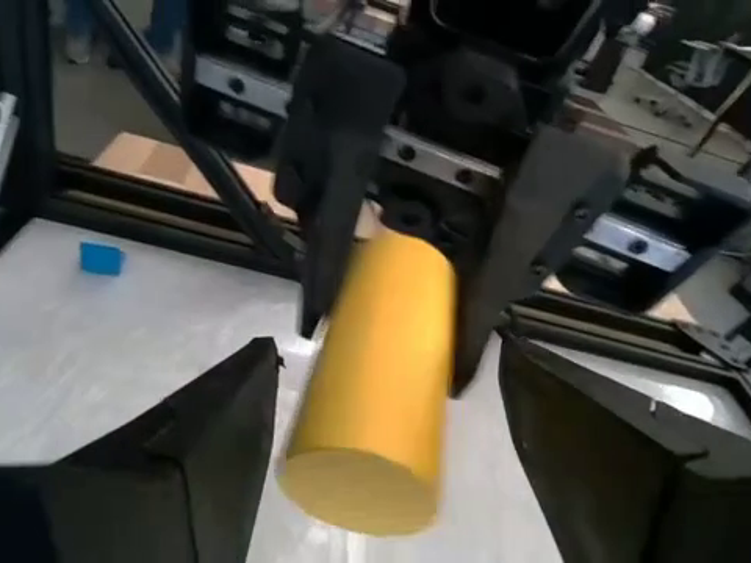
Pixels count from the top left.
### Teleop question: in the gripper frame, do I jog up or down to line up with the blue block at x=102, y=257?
Move the gripper down.

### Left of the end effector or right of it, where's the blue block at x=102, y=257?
Looks like left.

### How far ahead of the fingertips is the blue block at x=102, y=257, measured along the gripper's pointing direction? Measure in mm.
Around 289 mm forward.

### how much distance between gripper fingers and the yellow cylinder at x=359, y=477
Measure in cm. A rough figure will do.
approx 3 cm

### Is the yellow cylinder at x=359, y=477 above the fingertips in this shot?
No.

